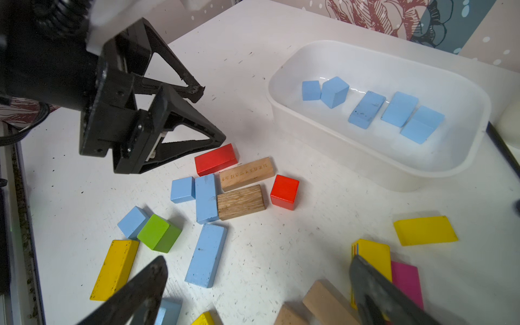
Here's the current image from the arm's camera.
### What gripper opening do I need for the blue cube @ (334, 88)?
45 mm

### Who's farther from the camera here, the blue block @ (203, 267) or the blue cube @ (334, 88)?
the blue cube

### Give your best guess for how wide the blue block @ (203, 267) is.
31 mm

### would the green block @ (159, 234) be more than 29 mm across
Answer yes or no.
yes

